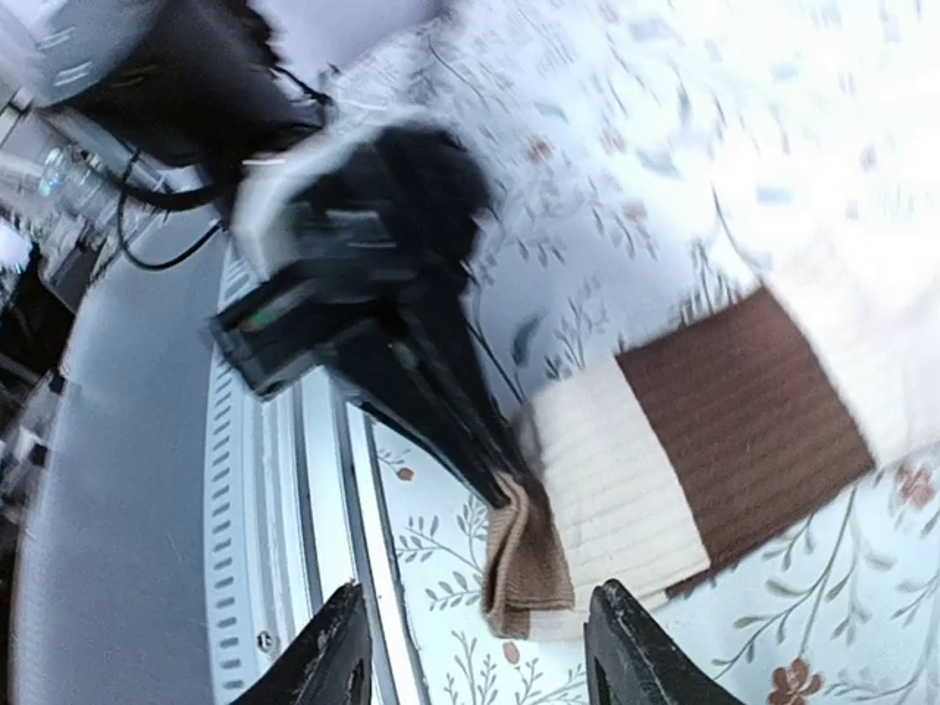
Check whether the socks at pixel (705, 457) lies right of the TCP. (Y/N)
Y
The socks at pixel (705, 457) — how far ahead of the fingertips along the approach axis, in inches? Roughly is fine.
Around 2 in forward.
